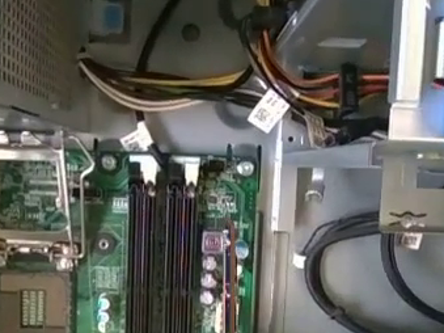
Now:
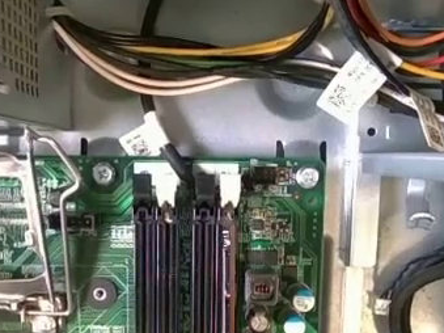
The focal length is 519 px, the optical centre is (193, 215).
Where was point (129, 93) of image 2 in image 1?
[127, 109]
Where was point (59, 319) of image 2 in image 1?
[75, 260]
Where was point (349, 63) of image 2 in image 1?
[267, 94]
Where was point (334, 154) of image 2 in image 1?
[267, 153]
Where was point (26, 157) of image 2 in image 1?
[61, 148]
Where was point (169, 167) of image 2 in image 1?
[153, 159]
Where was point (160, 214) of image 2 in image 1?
[145, 188]
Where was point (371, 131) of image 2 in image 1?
[290, 138]
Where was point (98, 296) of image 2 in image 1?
[102, 246]
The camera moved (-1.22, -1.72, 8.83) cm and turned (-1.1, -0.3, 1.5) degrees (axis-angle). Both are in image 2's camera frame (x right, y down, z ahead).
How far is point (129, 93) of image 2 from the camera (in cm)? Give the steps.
Match in image 1: (127, 109)
Lens distortion: small
Corrected for the turn = (127, 109) rotated by (1.1, 0.3, -1.5) degrees = (127, 100)
Parallax in y = 100 − 93 = 7 px, too small to triangulate
Depth by eye ≈ 18.7 cm
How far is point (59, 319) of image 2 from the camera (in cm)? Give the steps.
Match in image 1: (75, 260)
Lens distortion: small
Corrected for the turn = (75, 260) rotated by (1.1, 0.3, -1.5) degrees = (79, 253)
Parallax in y = 253 − 319 = -66 px
Pixels from centre = 253 − 215 = 38 px
Depth = (focal length × move down − pixels from centre × move ahead) / parallax = (519 × (-1.72) − 38 × 8.83) / (-66) = (-892.68 − 335.54) / (-66) = -1228.22 / (-66) = 18.6 cm
